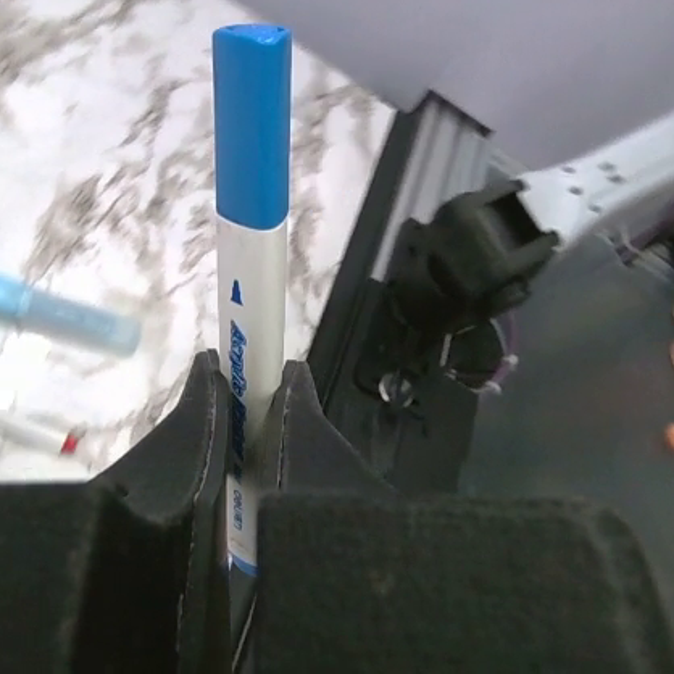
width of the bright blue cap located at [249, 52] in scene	12mm
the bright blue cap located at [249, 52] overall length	33mm
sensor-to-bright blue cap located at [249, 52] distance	96mm
